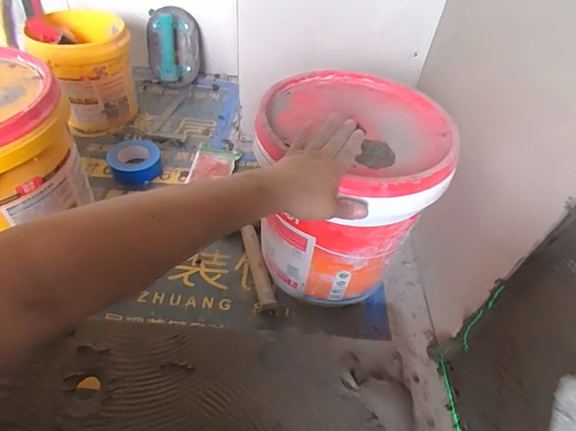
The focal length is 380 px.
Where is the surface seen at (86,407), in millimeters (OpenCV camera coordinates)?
(-266, 254, 497)

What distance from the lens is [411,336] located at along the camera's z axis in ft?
2.352

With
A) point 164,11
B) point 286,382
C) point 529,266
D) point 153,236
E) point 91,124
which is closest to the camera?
point 153,236

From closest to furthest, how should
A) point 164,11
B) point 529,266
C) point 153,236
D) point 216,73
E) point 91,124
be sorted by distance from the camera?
1. point 153,236
2. point 529,266
3. point 91,124
4. point 164,11
5. point 216,73

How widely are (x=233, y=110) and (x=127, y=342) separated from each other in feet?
2.599

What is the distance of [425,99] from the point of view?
0.659 meters

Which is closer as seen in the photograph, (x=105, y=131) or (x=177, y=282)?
(x=177, y=282)

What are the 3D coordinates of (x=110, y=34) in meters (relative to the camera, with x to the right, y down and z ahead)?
(-0.450, -0.460, 0.949)

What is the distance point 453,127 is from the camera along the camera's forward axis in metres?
0.581

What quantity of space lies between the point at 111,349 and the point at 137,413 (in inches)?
3.75

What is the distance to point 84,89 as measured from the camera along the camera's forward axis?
918mm

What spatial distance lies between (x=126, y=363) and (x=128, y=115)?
0.769m

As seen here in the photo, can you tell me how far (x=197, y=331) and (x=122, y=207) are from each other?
33.1 centimetres

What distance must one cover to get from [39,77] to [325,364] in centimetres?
62.2

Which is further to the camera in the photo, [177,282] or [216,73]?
[216,73]

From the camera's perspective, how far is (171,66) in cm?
119.8

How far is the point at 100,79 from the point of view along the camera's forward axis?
931mm

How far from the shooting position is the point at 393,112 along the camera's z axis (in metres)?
0.628

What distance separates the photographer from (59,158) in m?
0.588

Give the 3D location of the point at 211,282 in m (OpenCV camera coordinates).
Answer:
(-0.153, 0.134, 0.755)

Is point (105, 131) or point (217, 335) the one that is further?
point (105, 131)

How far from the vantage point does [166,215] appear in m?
0.316

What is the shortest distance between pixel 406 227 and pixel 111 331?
472 mm
